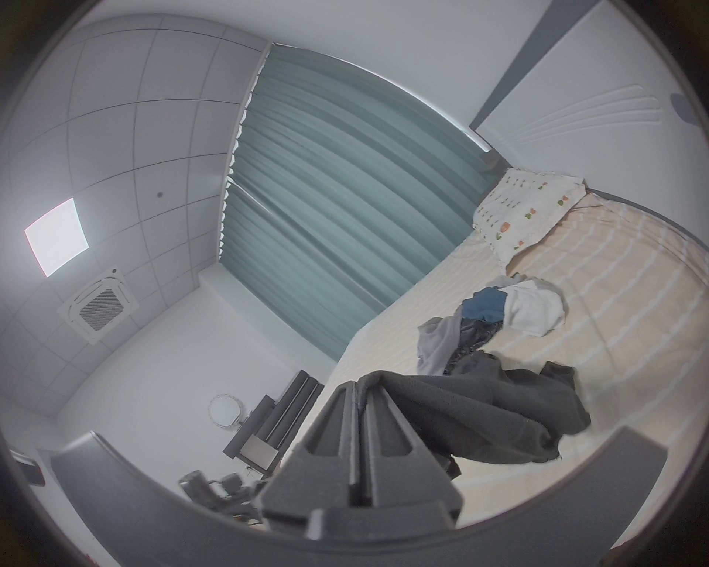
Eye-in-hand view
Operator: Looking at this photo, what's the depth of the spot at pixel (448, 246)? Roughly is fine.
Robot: Around 1.5 meters.
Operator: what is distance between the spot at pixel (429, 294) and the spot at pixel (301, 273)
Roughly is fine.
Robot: Around 1.7 meters.
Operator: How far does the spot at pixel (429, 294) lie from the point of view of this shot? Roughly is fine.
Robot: Around 1.1 meters.
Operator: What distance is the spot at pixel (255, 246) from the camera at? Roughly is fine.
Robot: Around 2.5 meters.
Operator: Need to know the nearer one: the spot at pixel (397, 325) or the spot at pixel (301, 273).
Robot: The spot at pixel (397, 325).
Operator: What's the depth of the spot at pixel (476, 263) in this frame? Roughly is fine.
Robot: Around 0.8 meters.
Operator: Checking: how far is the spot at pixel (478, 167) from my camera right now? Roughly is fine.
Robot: Around 1.1 meters.
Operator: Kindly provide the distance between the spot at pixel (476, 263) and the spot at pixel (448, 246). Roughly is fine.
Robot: Around 0.8 meters.
